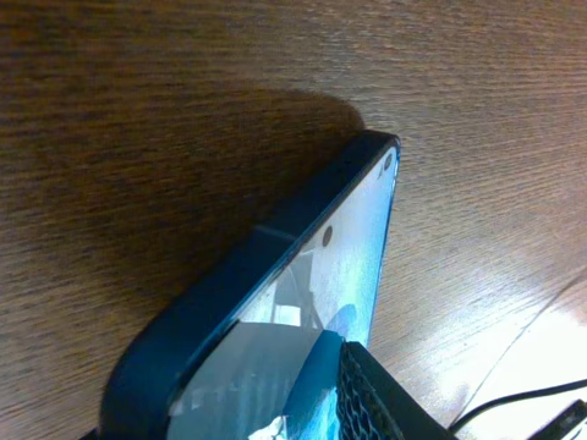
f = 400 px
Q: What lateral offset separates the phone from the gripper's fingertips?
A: 1.0 cm to the left
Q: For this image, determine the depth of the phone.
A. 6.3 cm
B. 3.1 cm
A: A. 6.3 cm
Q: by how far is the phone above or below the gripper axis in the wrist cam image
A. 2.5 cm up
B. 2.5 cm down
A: A. 2.5 cm up
